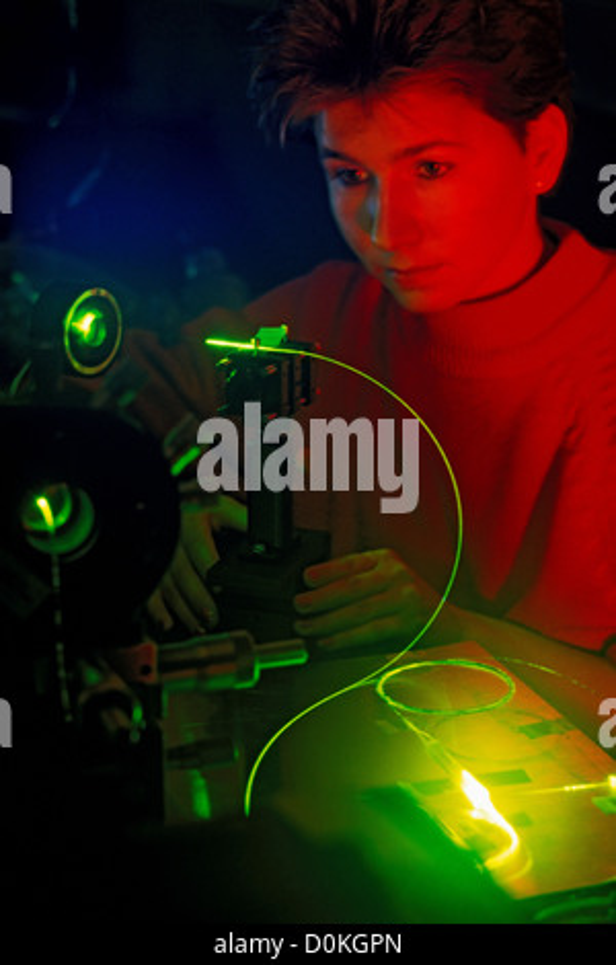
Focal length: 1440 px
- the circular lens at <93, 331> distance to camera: 830 mm.
